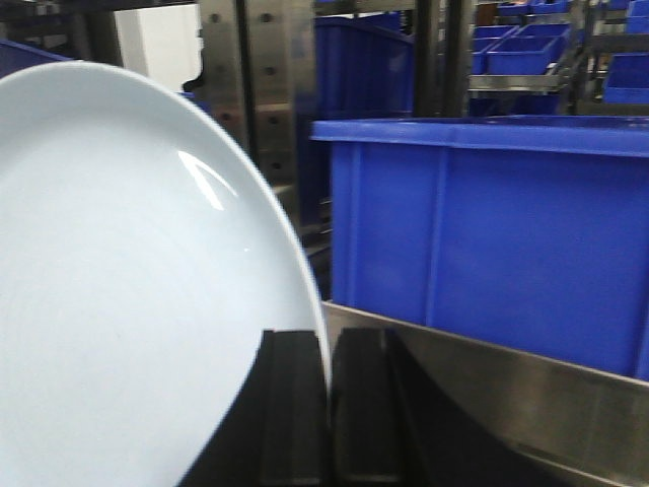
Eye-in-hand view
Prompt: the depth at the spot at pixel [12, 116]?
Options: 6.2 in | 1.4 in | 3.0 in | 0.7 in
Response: 6.2 in

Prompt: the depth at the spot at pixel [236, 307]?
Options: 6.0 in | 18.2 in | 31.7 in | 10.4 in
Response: 6.0 in

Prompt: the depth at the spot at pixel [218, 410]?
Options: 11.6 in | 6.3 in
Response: 6.3 in

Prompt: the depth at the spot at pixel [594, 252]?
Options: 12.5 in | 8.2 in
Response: 12.5 in

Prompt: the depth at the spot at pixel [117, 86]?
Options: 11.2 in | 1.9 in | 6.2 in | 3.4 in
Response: 6.2 in

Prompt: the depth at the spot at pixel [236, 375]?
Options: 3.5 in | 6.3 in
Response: 6.3 in

